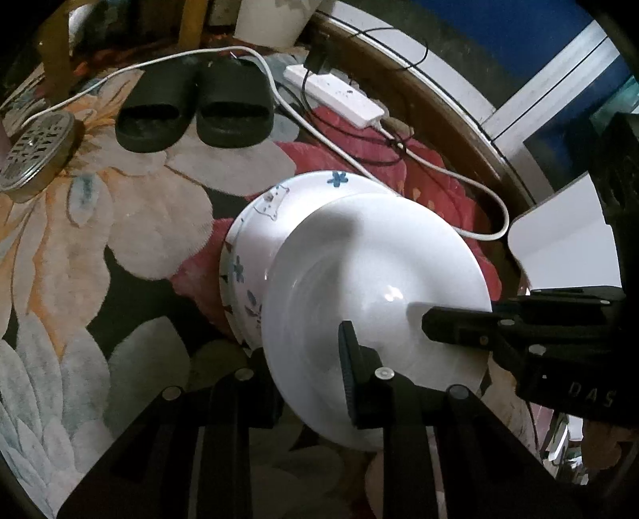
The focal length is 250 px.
1. Given the patterned plate at x=256, y=232 and the white power strip at x=340, y=94, return the one closer to the camera.
patterned plate
2. Given the surface at x=304, y=202 and the surface at x=492, y=333, return the one closer to the camera.
surface at x=492, y=333
3. Given the surface at x=291, y=131 and the surface at x=423, y=259, return the one closer to the camera.
surface at x=423, y=259
4. Given the surface at x=290, y=174 and the surface at x=117, y=327, return the one closer to the camera.
surface at x=117, y=327
5. Tell me the distance between the camera and the surface at x=218, y=256. Give it in m. Leave out the unit.
0.203
